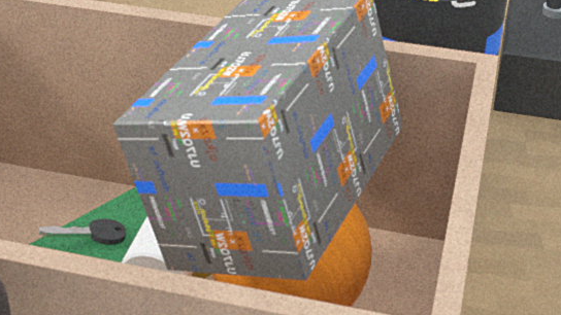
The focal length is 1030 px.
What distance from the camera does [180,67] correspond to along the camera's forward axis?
1.450 feet

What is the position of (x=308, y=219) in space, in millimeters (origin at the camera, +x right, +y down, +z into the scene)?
(11, 25, 414)

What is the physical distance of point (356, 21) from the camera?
453 mm

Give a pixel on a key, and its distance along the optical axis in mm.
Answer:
(94, 231), 525 mm

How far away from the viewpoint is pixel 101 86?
57.1 centimetres

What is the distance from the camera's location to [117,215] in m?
0.55

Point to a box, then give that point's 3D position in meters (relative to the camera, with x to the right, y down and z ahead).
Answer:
(264, 135), at (-0.006, -0.008, 0.381)

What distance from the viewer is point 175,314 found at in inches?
14.97

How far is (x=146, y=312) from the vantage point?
384 mm

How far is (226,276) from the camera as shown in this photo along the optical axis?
485 millimetres

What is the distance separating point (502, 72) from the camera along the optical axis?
0.67 metres

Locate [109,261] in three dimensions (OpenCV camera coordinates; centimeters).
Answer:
(-6.4, 3.9, 38.6)
